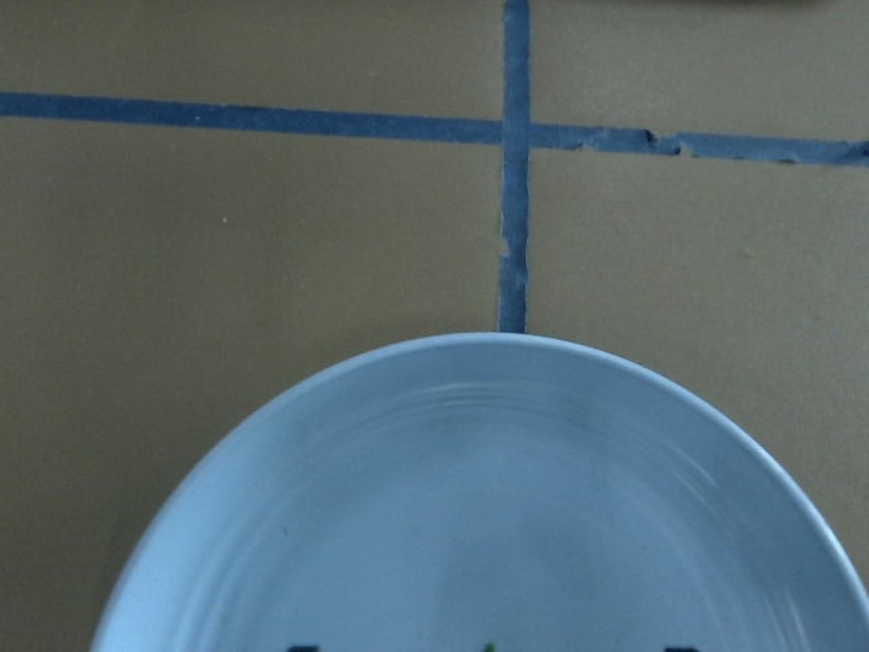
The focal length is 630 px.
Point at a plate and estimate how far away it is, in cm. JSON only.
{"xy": [451, 492], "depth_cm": 18.9}
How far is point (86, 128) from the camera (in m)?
0.223
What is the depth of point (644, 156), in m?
0.225
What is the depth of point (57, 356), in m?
0.200
